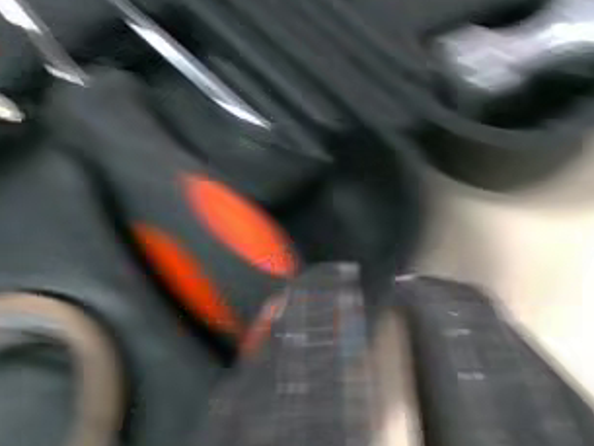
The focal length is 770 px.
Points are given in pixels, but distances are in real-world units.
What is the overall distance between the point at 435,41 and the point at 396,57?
0.016 m

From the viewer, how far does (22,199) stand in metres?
0.188

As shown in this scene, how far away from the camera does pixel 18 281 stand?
0.178 m

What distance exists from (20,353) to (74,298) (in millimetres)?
17

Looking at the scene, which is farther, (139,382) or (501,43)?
(501,43)

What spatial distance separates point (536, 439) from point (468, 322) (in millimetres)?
17

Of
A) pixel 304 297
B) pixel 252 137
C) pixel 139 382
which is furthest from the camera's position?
pixel 252 137

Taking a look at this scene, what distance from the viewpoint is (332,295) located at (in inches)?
3.64

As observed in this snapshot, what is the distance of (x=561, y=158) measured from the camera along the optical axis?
7.29 inches

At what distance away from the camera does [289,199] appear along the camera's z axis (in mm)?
192

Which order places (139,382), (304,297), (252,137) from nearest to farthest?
(304,297)
(139,382)
(252,137)

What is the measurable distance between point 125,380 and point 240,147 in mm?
65

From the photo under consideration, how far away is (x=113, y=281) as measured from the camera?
17.5 centimetres

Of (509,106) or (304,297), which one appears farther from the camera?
(509,106)

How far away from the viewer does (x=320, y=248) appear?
184mm

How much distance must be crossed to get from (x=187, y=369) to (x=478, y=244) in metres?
0.075

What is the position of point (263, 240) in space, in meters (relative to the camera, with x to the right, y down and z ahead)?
(-0.007, 0.004, 0.173)

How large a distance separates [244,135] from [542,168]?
0.074 m

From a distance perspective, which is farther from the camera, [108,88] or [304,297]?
[108,88]

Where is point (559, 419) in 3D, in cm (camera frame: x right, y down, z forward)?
(2.5, 1.9, 7.2)

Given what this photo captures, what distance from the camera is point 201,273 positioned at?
6.79 inches

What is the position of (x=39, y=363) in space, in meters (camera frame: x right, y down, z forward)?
(-0.057, 0.031, 0.172)

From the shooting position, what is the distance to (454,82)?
0.636 feet
